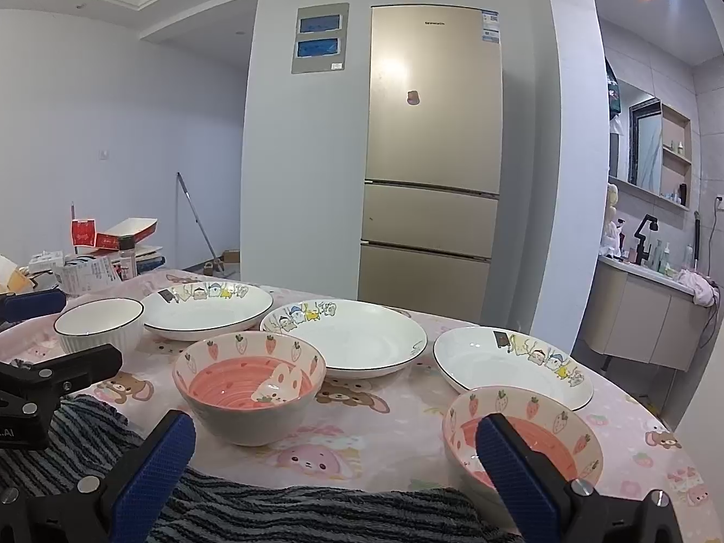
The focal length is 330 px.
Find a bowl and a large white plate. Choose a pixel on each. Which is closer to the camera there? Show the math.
Bowl: pixel (251, 387), depth ≈ 30.3 cm
Large white plate: pixel (362, 340), depth ≈ 42.8 cm
Comparison: 30.3 < 42.8
Closer to the camera: bowl
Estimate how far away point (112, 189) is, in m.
2.16
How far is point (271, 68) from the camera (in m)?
1.60
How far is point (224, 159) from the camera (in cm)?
336.9
